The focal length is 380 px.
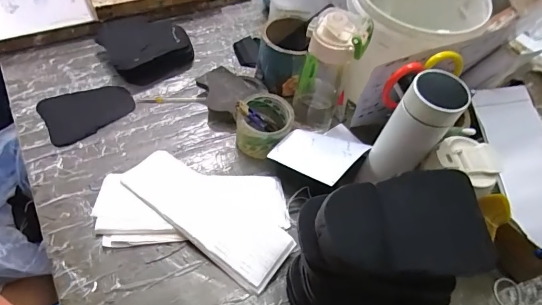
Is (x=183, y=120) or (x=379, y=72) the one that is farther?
(x=183, y=120)

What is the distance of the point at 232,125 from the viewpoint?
652 millimetres

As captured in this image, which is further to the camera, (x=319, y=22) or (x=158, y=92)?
(x=158, y=92)

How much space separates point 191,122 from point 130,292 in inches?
11.59

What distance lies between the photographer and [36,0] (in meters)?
0.746

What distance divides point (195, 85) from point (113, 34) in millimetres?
205

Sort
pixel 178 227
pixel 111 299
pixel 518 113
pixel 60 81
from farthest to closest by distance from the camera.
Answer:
pixel 60 81, pixel 518 113, pixel 178 227, pixel 111 299

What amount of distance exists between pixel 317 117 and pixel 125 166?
32.2 cm

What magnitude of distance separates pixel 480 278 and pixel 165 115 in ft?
1.810

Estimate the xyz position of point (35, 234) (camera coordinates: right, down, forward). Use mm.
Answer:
(-581, 203, 896)

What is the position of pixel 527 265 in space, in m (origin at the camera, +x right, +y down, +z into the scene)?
(0.353, 0.156, 0.537)

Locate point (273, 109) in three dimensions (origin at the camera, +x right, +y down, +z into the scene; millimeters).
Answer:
(4, -73, 651)

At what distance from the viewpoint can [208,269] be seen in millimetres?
509

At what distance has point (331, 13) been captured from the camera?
51.4 cm

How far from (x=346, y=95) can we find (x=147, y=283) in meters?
0.445

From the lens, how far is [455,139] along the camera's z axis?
494 millimetres

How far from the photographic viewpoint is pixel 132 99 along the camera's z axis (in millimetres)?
663

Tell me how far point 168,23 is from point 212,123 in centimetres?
28.0

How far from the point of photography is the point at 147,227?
520 millimetres

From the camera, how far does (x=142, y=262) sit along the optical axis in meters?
0.501

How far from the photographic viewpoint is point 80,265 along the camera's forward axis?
0.485 m

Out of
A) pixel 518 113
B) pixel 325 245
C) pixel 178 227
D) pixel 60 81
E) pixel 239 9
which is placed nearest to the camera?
pixel 325 245

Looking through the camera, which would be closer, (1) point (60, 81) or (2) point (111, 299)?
(2) point (111, 299)
